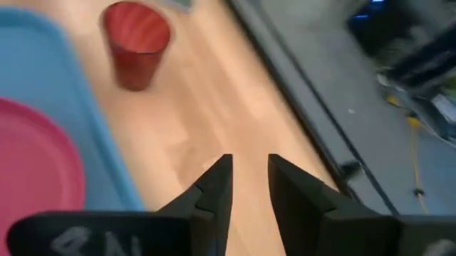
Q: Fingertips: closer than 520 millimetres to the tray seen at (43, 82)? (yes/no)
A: yes
